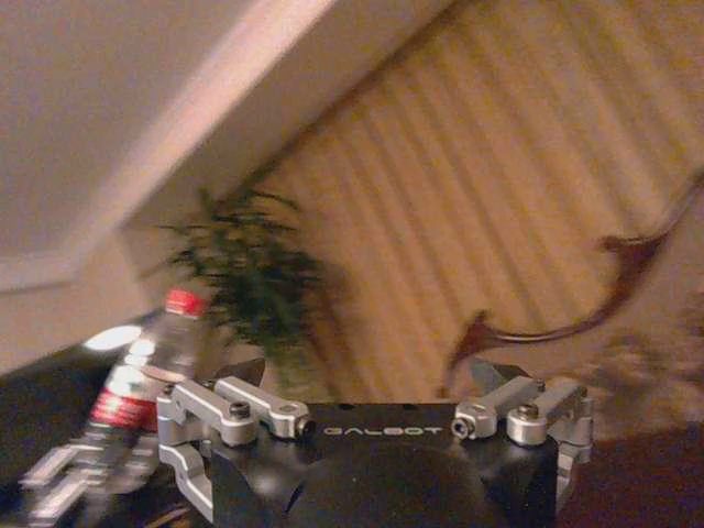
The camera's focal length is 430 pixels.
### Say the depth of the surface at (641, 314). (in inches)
58.2 in

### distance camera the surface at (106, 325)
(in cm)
299.1 cm

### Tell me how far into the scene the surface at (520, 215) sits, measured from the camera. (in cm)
219.3 cm

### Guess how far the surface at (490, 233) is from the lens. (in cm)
228.8 cm

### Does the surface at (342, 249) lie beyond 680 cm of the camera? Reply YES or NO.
NO

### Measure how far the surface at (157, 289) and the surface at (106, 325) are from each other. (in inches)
21.2 in

